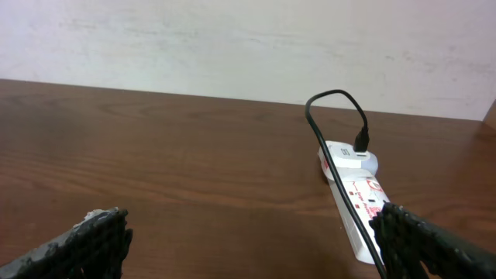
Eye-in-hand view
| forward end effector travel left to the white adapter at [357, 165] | 0.240 m. |
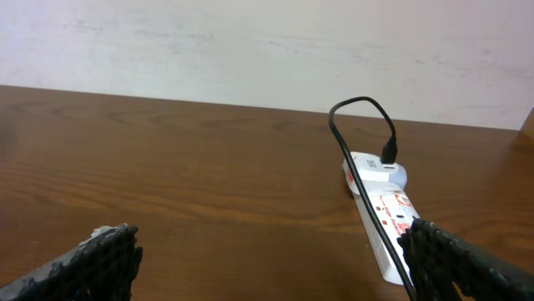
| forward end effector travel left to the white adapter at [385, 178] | 0.240 m. |
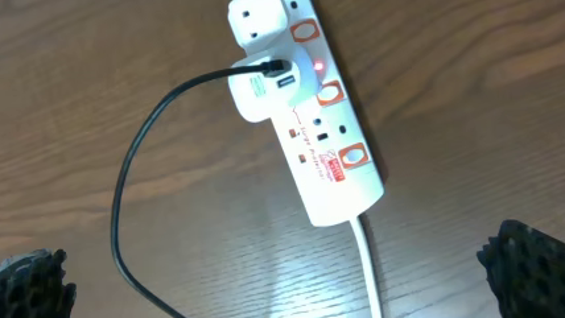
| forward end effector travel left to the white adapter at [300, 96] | 0.233 m. |
